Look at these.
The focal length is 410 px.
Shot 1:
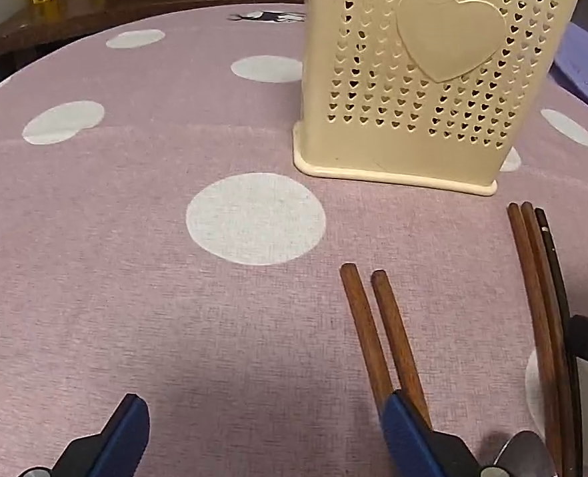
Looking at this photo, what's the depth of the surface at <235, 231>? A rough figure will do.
0.20 metres
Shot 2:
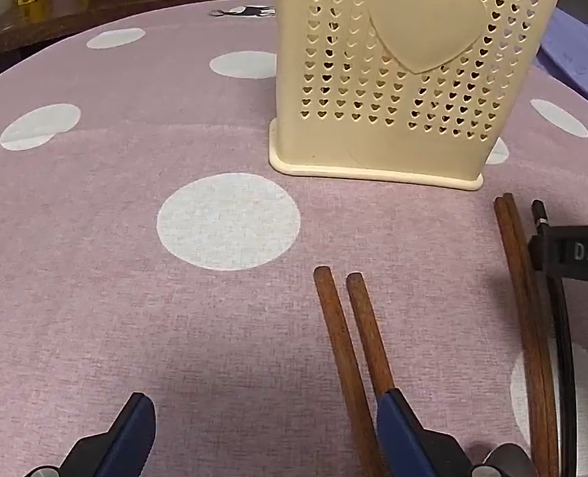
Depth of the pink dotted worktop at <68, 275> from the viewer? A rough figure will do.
0.17 metres
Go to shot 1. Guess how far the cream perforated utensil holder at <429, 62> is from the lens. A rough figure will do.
0.18 metres
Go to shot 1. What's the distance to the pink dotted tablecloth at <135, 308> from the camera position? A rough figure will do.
0.16 metres
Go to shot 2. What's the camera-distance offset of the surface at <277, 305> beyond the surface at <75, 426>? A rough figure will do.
0.05 metres
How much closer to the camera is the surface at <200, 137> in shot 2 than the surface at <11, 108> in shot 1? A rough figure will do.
0.04 metres
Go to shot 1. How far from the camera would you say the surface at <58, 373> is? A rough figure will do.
0.14 metres
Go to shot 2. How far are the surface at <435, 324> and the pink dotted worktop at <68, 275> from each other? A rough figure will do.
0.17 metres
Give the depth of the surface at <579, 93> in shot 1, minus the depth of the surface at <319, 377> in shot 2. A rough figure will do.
0.42 metres
